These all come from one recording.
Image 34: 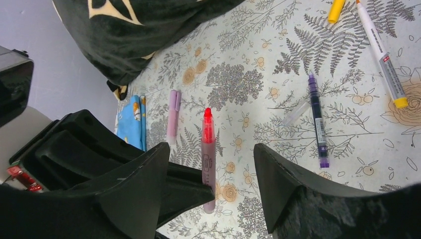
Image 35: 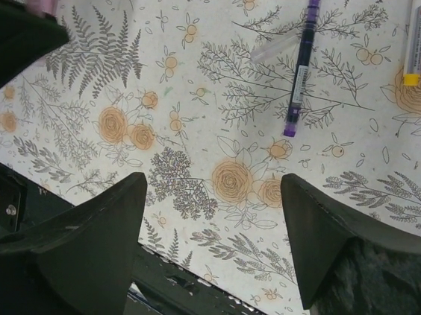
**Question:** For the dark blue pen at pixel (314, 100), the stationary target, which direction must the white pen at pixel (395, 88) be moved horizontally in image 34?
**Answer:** left

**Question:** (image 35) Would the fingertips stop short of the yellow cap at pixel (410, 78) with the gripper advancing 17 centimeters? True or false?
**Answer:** false

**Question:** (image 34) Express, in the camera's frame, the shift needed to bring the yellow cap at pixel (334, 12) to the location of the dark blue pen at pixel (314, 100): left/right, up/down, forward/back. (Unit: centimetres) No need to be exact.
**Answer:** left by 2 centimeters, down by 11 centimeters and forward by 0 centimeters

